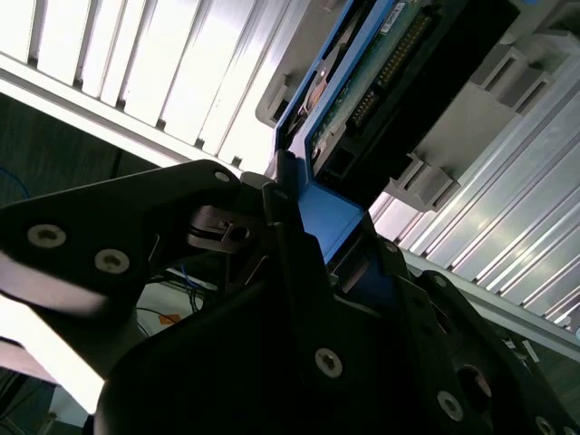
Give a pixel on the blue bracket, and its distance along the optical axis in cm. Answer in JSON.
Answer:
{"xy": [331, 218], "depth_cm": 13.0}

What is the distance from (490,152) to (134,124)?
1.143ft

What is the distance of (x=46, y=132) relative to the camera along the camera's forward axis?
119.8 cm

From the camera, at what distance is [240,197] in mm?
114

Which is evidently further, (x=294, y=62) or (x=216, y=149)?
(x=216, y=149)

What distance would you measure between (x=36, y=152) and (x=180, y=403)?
148.5 centimetres

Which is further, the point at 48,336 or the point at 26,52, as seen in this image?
the point at 26,52

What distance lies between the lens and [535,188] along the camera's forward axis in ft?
1.21

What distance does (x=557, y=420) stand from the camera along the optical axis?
83 mm

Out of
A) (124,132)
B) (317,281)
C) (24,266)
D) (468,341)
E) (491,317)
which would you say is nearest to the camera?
(24,266)

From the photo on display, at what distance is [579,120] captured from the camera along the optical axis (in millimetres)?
333

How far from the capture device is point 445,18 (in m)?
0.10

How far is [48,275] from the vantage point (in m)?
0.06

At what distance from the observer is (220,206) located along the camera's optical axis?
107 mm

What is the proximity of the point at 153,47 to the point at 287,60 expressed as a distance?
0.385 feet

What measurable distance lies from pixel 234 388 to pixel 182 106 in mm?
317

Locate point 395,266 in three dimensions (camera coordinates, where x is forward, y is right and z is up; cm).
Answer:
(11.5, 3.4, -1.6)

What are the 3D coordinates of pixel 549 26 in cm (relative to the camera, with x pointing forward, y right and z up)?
(28.5, 20.9, 15.2)
